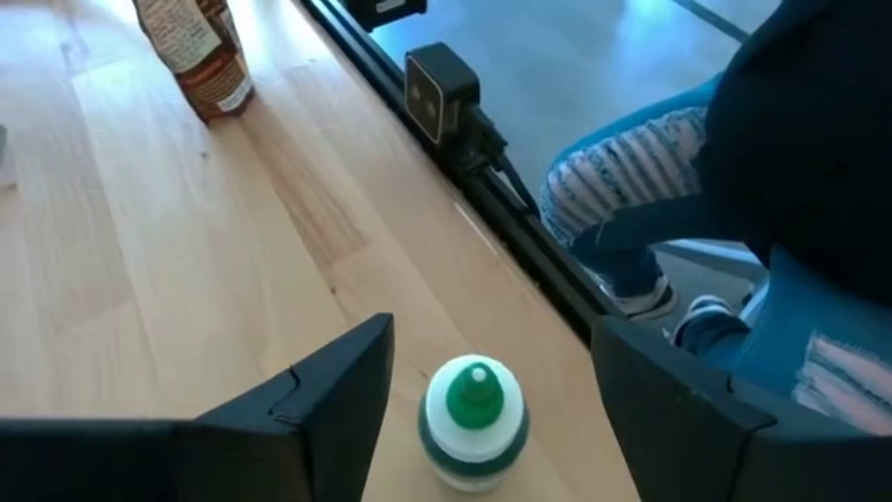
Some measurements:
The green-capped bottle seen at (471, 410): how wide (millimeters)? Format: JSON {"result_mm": 32}
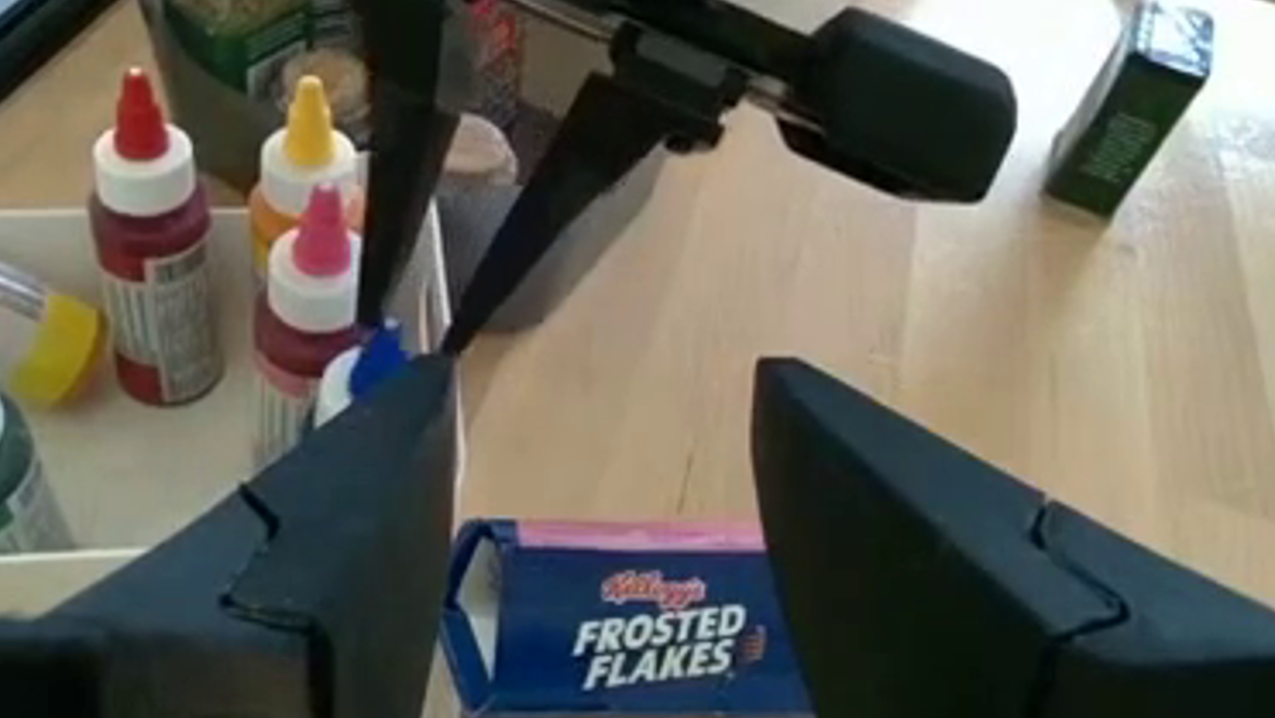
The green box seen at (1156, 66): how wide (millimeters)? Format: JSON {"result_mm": 36}
